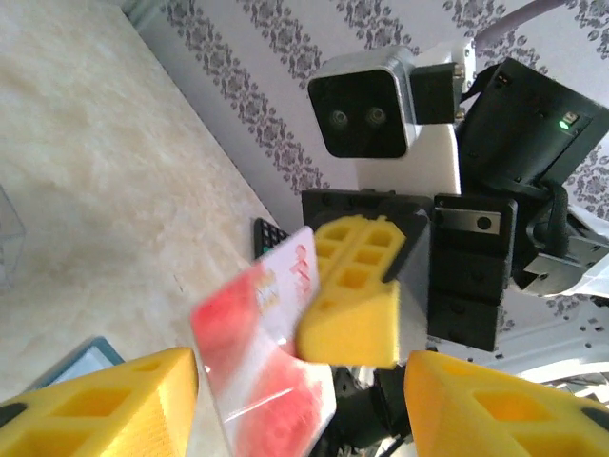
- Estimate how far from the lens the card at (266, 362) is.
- 11.2 cm.
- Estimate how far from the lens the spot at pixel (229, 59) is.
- 72.9 cm.
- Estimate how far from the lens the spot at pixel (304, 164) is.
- 73.5 cm.
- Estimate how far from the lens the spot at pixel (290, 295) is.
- 11.9 cm.
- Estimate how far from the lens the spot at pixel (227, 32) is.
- 71.9 cm.
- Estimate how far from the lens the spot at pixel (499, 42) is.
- 60.1 cm.
